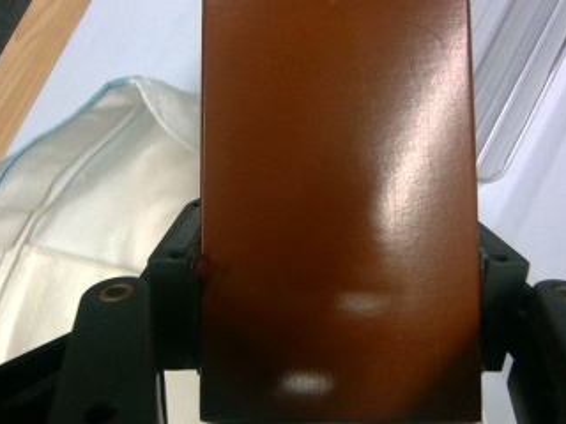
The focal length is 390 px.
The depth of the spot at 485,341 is 0.08 m.
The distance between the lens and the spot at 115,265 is 0.25 m.
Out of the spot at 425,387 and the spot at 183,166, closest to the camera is the spot at 425,387.
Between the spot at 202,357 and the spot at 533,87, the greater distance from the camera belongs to the spot at 533,87.
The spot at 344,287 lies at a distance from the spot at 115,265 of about 0.21 m.
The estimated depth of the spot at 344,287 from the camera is 0.08 m.
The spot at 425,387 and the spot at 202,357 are 0.05 m apart.
